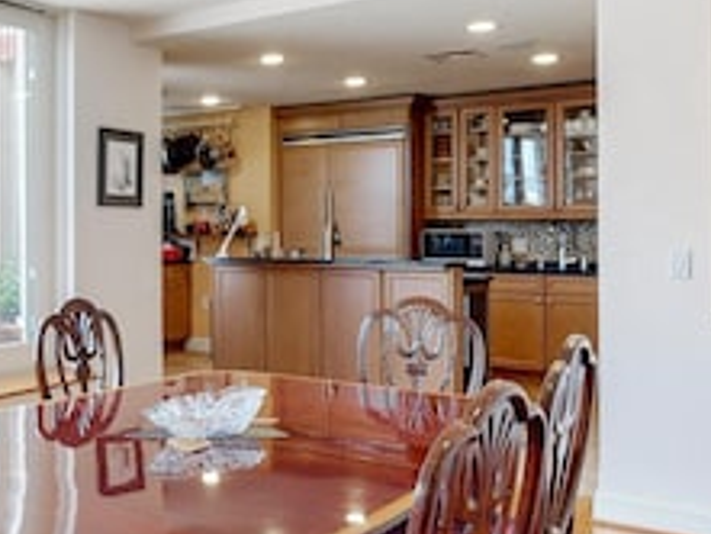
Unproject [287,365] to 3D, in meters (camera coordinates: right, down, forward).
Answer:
(-0.51, 0.69, 6.68)

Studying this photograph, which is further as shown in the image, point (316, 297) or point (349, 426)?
point (316, 297)

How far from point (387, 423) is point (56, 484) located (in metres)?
0.93

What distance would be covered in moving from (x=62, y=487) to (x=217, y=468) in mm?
326

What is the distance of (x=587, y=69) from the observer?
23.4ft

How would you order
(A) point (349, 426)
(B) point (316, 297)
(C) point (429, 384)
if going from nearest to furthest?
(A) point (349, 426) → (C) point (429, 384) → (B) point (316, 297)

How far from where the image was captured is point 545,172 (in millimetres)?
7896

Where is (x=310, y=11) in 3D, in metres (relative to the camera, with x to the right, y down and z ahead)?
(-0.25, -1.30, 4.75)

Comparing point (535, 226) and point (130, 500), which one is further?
point (535, 226)

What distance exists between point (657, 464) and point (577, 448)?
6.55 feet

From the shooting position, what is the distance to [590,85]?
767cm

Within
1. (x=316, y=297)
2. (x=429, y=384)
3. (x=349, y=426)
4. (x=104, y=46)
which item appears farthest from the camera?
(x=316, y=297)

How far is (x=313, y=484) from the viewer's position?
1.81 meters

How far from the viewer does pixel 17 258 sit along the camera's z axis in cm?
474

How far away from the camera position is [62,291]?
4.91 m

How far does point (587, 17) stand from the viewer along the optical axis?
17.1 ft

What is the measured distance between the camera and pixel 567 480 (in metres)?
2.09

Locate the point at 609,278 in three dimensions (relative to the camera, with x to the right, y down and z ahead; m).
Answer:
(0.95, 0.04, 3.99)

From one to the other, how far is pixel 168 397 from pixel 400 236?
542 centimetres

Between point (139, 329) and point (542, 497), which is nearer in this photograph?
point (542, 497)

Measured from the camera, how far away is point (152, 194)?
543 centimetres

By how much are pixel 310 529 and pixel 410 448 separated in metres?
0.63

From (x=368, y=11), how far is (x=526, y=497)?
3.62 m
